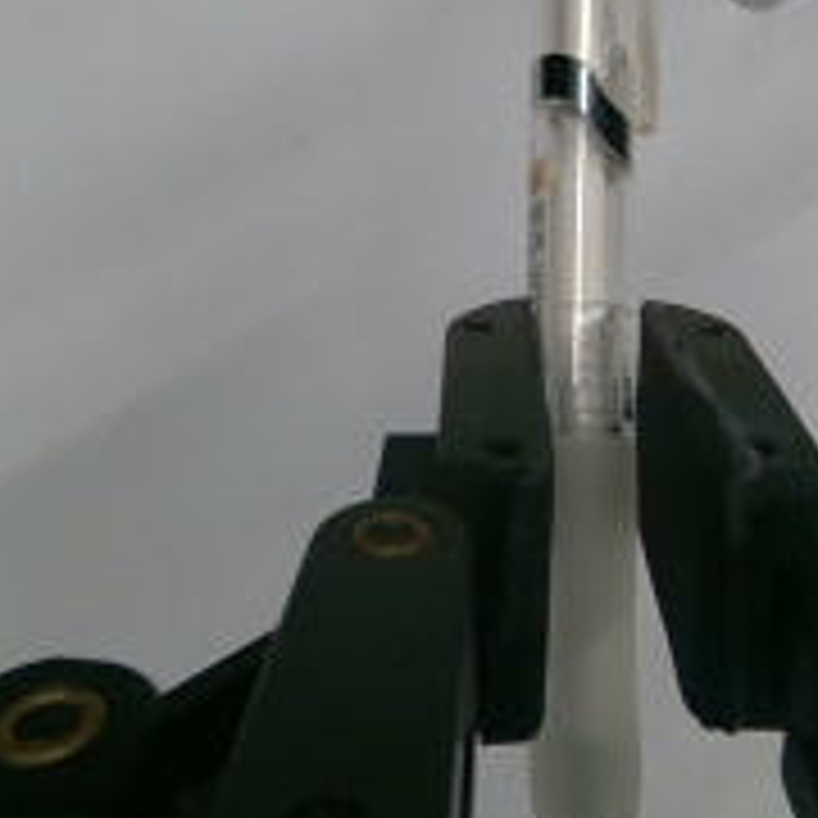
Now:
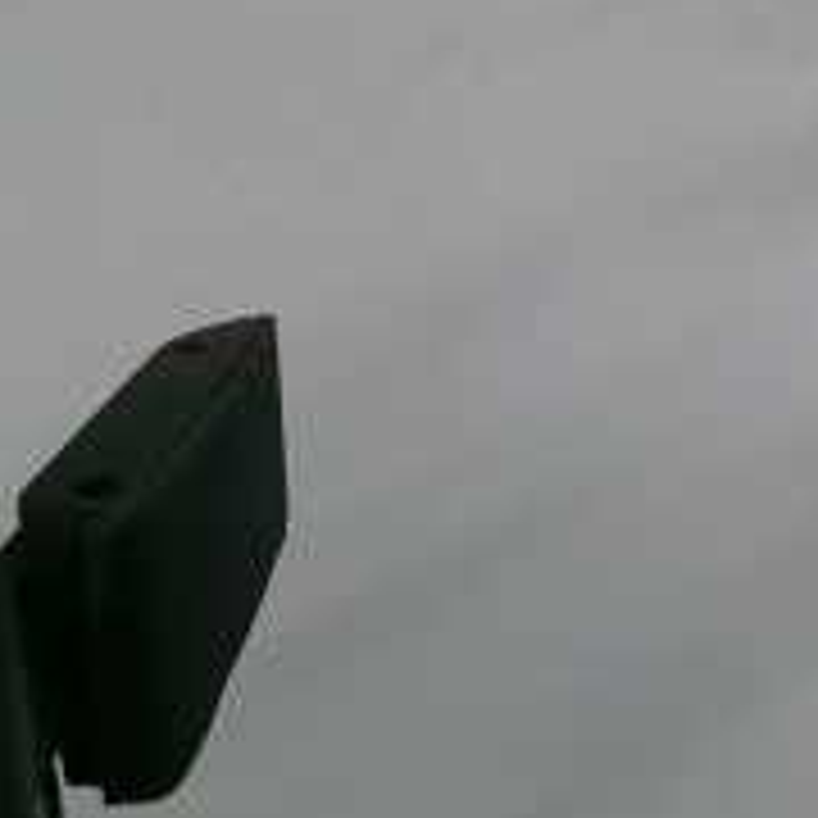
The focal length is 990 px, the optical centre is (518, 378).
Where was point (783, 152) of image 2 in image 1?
out of view
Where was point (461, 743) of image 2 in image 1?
[260, 552]
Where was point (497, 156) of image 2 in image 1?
out of view
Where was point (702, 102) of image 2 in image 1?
out of view
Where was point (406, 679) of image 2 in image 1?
[201, 499]
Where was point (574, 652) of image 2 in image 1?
[366, 456]
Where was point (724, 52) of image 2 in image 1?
out of view
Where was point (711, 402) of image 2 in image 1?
[490, 201]
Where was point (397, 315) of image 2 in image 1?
[157, 133]
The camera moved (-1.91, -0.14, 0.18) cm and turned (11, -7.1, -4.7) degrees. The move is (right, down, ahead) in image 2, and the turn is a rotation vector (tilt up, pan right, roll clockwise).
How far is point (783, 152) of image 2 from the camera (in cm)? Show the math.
Match in image 1: out of view, so can't triangulate
Depth ≈ 23.6 cm
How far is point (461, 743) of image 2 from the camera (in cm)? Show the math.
Match in image 1: (260, 552)
Lens distortion: small
With the camera's turn undone = (260, 552) rotated by (-11, 7.1, 4.7) degrees = (356, 732)
Parallax in x = 356 - 461 = -105 px
Pixels from centre = 356 - 518 = -162 px
Depth = (focal length · move right - pixels from centre · move ahead) / parallax = (990 · (-1.91) - (-162) · 0.18) / (-105) = (-1890.9 - (-29.16)) / (-105) = -1861.74 / (-105) = 17.7 cm
